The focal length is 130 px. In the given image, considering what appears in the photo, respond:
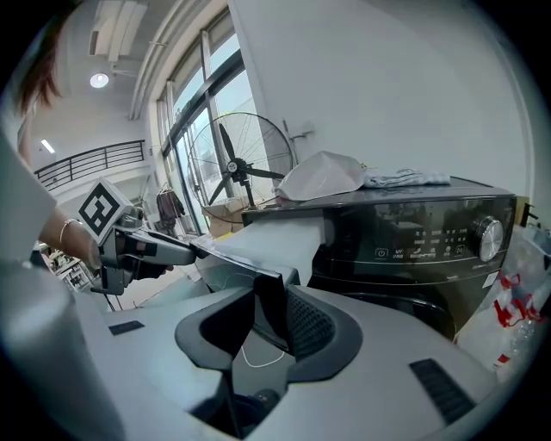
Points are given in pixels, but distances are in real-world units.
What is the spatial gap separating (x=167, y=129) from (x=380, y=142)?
13.705 ft

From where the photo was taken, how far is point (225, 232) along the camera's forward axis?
136.0cm

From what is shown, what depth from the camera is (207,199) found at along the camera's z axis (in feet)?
7.154

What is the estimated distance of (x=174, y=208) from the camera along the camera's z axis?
8.405 ft

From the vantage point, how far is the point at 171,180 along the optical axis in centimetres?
287.4

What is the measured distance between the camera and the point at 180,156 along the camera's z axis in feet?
7.506

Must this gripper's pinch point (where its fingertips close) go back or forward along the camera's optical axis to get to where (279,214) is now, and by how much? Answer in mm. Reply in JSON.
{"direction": "forward", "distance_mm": 158}

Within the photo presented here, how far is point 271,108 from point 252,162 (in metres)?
0.465

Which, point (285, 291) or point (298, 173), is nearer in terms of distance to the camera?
point (285, 291)

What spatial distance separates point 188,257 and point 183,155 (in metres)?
2.993

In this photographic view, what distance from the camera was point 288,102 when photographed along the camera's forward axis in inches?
29.25

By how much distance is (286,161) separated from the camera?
31.70 inches

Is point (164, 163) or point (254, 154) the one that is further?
point (164, 163)

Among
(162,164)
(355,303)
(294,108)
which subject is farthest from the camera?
(162,164)

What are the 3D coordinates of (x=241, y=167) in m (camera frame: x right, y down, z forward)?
(-0.210, -0.360, 0.819)

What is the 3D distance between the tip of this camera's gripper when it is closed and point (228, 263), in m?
0.042

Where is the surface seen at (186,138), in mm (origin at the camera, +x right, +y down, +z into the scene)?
(-1645, -1585, 1956)

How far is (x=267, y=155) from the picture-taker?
0.855 m

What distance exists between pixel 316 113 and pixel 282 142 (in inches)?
12.40

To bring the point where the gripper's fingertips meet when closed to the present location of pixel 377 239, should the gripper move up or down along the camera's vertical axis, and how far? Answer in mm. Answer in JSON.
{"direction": "up", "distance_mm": 27}

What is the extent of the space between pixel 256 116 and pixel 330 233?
3.058 feet

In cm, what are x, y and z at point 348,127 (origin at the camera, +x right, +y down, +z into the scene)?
(46.8, -58.4, 64.2)

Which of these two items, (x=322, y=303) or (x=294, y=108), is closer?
(x=322, y=303)

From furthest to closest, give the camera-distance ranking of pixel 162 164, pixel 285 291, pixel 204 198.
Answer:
1. pixel 162 164
2. pixel 204 198
3. pixel 285 291

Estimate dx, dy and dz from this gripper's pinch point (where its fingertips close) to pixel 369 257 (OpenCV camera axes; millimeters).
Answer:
(155, 3, 63)

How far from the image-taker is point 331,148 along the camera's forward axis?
748mm

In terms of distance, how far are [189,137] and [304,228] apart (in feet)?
9.210
